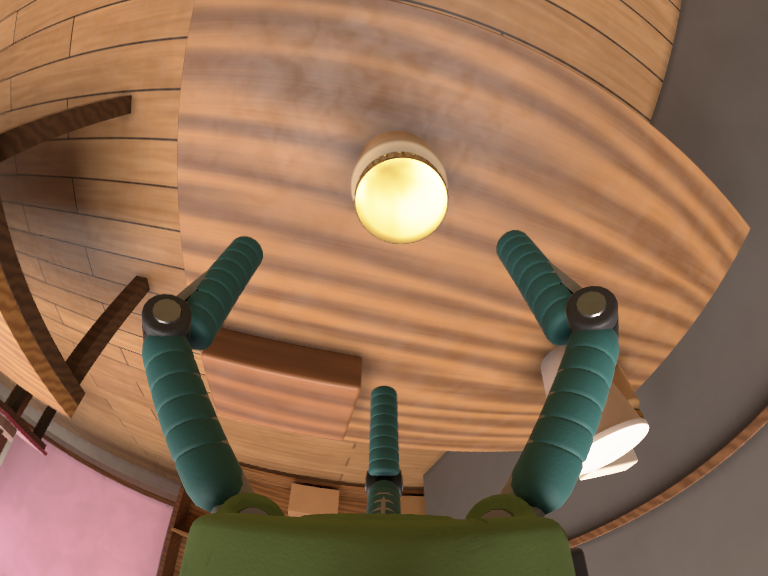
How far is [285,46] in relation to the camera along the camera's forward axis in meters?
0.217

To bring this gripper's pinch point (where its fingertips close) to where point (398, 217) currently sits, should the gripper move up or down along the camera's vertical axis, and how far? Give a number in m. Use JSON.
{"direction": "up", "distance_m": 0.056}

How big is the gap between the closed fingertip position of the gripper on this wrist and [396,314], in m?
0.267

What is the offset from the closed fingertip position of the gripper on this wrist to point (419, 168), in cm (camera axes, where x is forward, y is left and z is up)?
(6.4, -2.4, 8.5)

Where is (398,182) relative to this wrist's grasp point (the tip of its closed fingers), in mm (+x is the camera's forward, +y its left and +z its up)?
(70, -11, 77)

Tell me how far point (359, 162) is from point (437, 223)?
0.074 m

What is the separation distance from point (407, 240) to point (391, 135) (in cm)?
9.2

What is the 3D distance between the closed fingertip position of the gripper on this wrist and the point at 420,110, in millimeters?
215

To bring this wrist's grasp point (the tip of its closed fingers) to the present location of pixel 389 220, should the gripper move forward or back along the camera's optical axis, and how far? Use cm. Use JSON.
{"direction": "forward", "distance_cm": 8.6}

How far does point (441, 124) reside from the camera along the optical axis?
26.4 centimetres

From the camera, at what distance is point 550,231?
12.82 inches

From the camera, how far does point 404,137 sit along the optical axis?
22.7 cm

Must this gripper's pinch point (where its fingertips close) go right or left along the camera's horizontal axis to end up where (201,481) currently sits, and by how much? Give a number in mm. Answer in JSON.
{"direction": "left", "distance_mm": 34}

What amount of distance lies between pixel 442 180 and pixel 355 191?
0.059m

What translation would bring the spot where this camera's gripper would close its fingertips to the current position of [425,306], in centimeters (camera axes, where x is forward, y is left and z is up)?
(25.8, -5.3, -1.5)

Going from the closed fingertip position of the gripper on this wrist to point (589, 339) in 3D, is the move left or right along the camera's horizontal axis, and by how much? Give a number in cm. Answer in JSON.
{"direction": "right", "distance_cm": 4.8}

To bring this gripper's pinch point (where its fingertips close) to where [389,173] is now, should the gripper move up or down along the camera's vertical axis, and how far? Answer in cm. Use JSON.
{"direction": "up", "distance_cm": 8.2}

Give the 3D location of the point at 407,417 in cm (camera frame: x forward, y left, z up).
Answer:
(53.8, -4.3, -23.4)

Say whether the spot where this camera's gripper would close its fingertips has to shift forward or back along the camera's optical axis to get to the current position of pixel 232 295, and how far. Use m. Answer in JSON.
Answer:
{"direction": "back", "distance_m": 0.041}

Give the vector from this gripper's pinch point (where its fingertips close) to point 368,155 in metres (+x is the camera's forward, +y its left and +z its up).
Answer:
(0.087, 0.010, 0.105)
